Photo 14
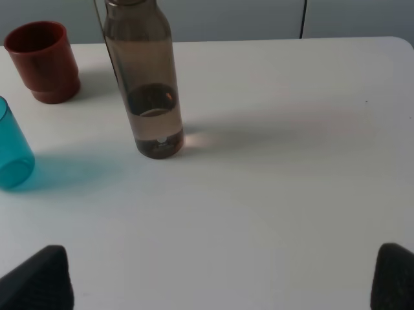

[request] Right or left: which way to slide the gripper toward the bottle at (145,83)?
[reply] Left.
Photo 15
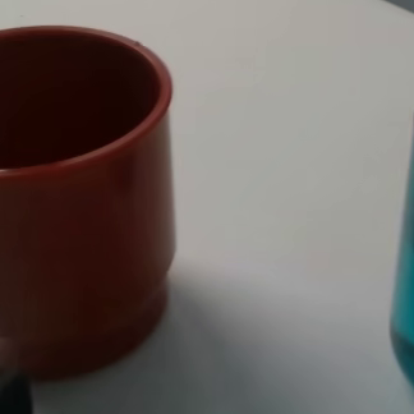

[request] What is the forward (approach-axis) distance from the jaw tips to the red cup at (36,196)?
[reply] Approximately 8.5 centimeters.
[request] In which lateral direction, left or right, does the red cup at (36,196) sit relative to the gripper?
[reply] Left.
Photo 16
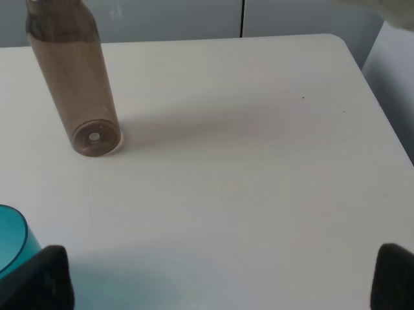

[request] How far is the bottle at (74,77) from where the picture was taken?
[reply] Approximately 38.6 centimeters.
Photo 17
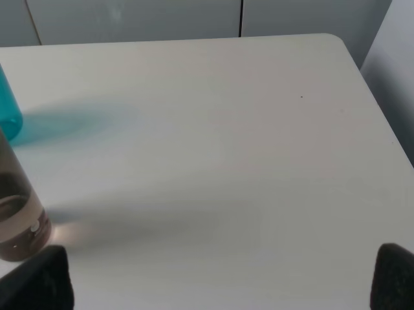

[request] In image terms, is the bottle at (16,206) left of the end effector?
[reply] Yes.
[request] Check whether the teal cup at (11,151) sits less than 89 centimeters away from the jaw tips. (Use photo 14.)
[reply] Yes.
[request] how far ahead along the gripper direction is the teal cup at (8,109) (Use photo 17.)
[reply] Approximately 37.8 centimeters.
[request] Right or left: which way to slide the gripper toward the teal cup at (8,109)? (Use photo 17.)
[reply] Left.
